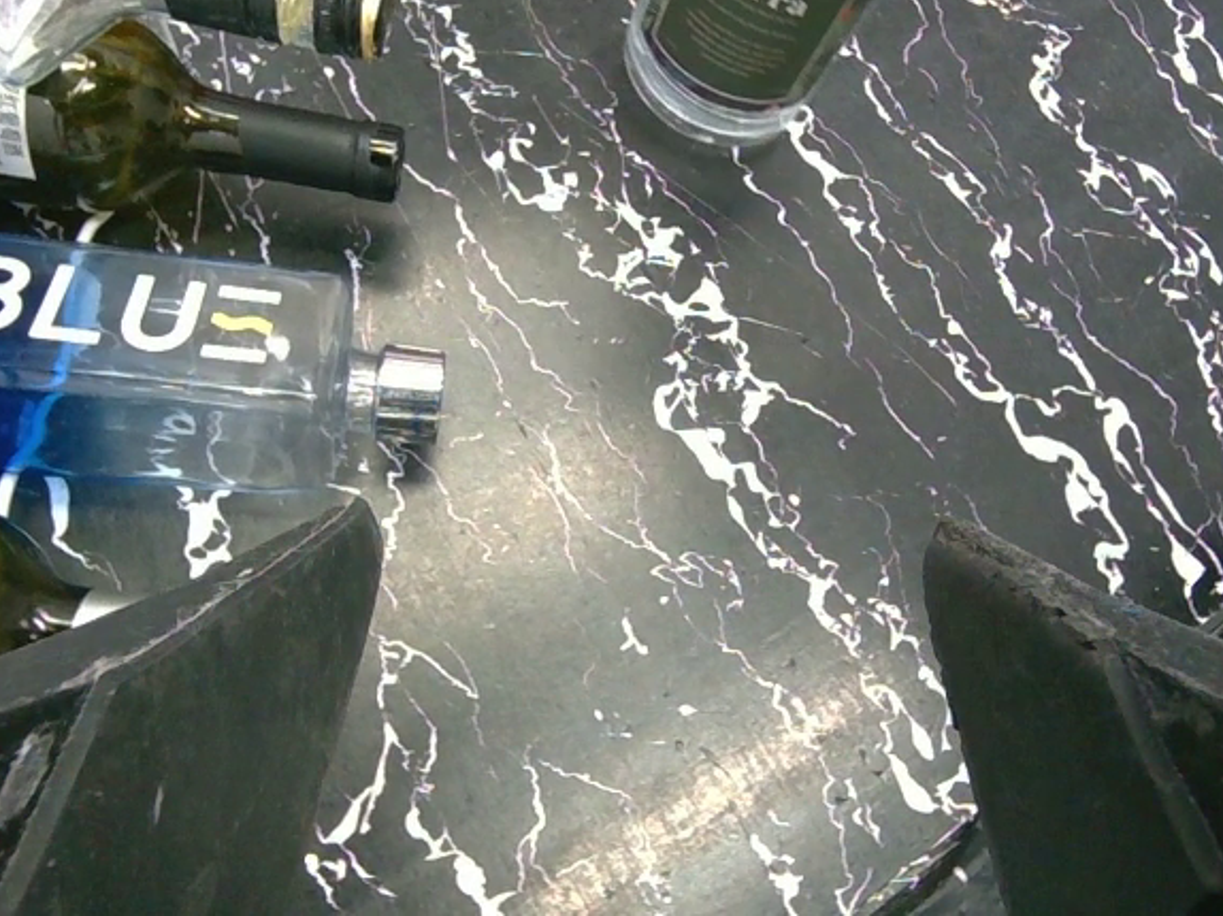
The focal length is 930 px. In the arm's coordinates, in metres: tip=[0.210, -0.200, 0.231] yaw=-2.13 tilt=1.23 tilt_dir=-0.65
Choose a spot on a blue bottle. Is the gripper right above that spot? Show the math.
Blue bottle: pixel (94, 361)
Spot straight below the gripper: (507, 645)
Offset right in the picture: about -0.134 m
Offset up in the picture: about 0.073 m
Picture right, in the arm's axes = (cos(yaw), sin(yaw)) = (cos(-2.13), sin(-2.13)) = (-0.531, -0.848)
Picture up, in the arm's axes = (-sin(yaw), cos(yaw)) = (0.848, -0.531)
Move = offset right * picture right + offset up * picture up = -0.134 * (-0.531, -0.848) + 0.073 * (0.848, -0.531) = (0.133, 0.075) m
New position = tip + move = (0.210, -0.200) + (0.133, 0.075) = (0.343, -0.125) m
Distance to move = sqrt(0.133^2 + 0.075^2) = 0.153 m
Lined up (within 0.02 m)? 0.153 >= 0.02, so no
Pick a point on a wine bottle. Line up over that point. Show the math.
Wine bottle: pixel (75, 143)
Spot straight below the gripper: (507, 645)
Offset right in the picture: about -0.162 m
Offset up in the picture: about 0.158 m
Picture right, in the arm's axes = (cos(yaw), sin(yaw)) = (cos(-2.13), sin(-2.13)) = (-0.531, -0.848)
Picture up, in the arm's axes = (-sin(yaw), cos(yaw)) = (0.848, -0.531)
Move = offset right * picture right + offset up * picture up = -0.162 * (-0.531, -0.848) + 0.158 * (0.848, -0.531) = (0.220, 0.053) m
New position = tip + move = (0.210, -0.200) + (0.220, 0.053) = (0.430, -0.147) m
Distance to move = sqrt(0.220^2 + 0.053^2) = 0.226 m
Lined up already (within 0.02 m)? 0.226 >= 0.02, so no
